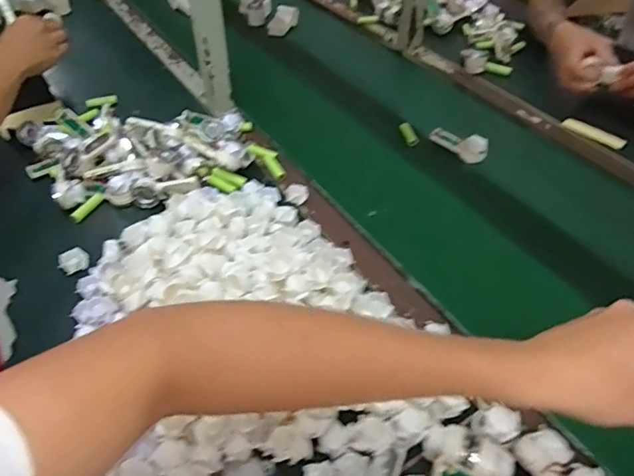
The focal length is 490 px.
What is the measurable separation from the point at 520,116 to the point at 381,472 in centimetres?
69.5

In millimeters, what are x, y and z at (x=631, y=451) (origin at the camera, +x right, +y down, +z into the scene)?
(401, 273, 628)

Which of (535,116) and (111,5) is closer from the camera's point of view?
(535,116)

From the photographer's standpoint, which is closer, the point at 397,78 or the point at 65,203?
the point at 65,203

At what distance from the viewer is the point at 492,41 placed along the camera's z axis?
1042 mm

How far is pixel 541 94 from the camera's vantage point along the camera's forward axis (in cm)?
114.4

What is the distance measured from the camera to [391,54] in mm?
1102

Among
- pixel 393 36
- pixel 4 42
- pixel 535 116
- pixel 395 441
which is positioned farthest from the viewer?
pixel 393 36

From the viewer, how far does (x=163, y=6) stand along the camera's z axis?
152.8 centimetres

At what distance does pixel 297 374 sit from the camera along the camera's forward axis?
30.0cm

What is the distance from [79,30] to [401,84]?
30.61 inches

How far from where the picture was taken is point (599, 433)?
654 mm

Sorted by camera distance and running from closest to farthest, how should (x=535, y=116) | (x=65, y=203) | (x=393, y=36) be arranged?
(x=65, y=203) → (x=535, y=116) → (x=393, y=36)

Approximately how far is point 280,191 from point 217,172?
0.319 ft

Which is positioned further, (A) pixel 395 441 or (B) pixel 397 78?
(B) pixel 397 78

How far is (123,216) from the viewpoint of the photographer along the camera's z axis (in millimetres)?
720

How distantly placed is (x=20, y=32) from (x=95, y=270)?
46.5 cm

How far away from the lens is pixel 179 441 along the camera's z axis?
450 millimetres

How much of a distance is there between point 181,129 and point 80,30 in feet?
2.106

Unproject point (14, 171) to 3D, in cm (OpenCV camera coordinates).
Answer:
(-45.4, -9.9, 73.8)

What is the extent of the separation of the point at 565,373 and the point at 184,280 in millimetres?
361

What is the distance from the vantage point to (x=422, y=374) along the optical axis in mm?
306

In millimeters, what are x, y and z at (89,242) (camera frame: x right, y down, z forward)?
(-328, 7, 710)
